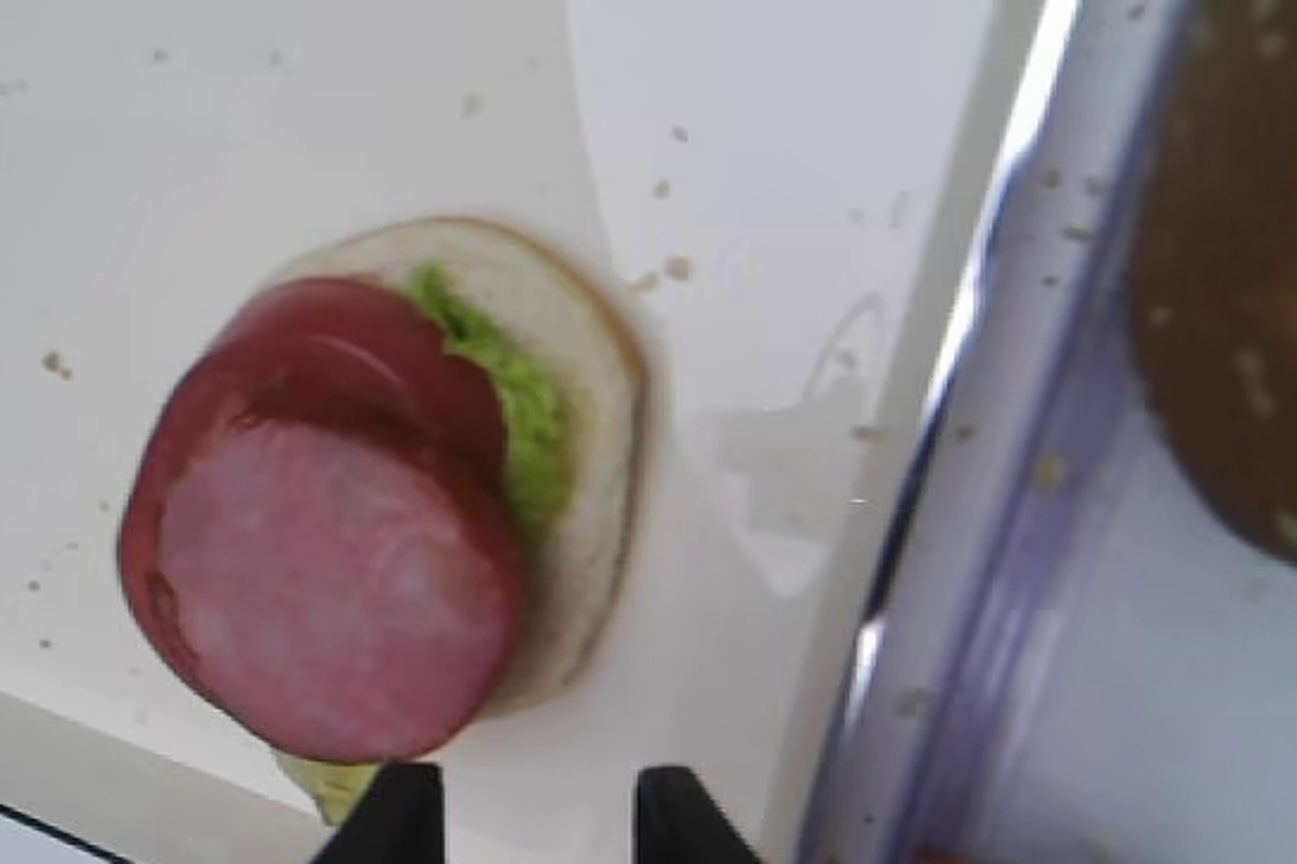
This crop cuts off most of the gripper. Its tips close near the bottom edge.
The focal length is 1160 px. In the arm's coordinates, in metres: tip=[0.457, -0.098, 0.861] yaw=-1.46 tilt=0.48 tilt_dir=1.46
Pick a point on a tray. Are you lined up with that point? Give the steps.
Tray: pixel (55, 189)
Spot straight below the gripper: (772, 606)
Error right in the image ~ -0.149 m
Error up in the image ~ 0.066 m
Image right, in the arm's axes = (cos(yaw), sin(yaw)) = (cos(-1.46), sin(-1.46)) = (0.111, -0.994)
Image up, in the arm's axes = (-sin(yaw), cos(yaw)) = (0.994, 0.111)
Move = error right * image right + error up * image up = -0.149 * (0.111, -0.994) + 0.066 * (0.994, 0.111) = (0.049, 0.155) m
Goal = tip + move = (0.457, -0.098) + (0.049, 0.155) = (0.506, 0.057) m
Length of the move = sqrt(0.049**2 + 0.155**2) = 0.163 m
Lined up (within 0.02 m)? 0.163 >= 0.02, so no
